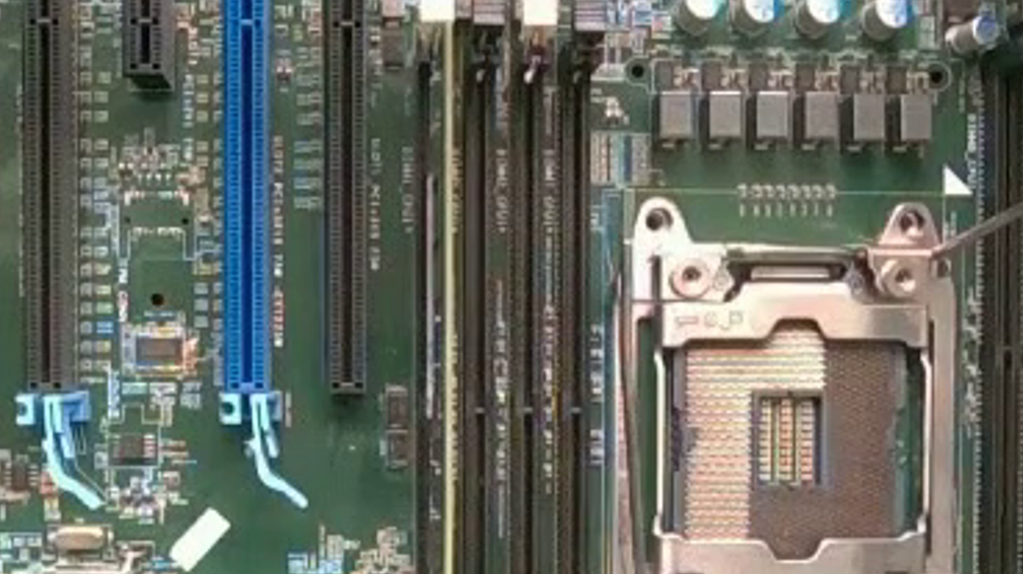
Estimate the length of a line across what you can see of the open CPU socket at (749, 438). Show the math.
True size: about 7.7 cm
Edges: (614, 438), (955, 438)
Size in pixels = 955 - 614 = 341 px
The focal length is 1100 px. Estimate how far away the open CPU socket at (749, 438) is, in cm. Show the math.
Distance = focal length * true size / size in pixels = 1100 * 7.7 / 341 = 24.8 cm
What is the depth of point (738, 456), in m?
0.235
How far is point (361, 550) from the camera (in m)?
0.235
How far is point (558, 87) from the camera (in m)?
0.233
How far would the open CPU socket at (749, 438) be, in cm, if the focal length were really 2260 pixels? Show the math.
Distance = focal length * true size / size in pixels = 2260 * 7.7 / 341 = 51.0 cm
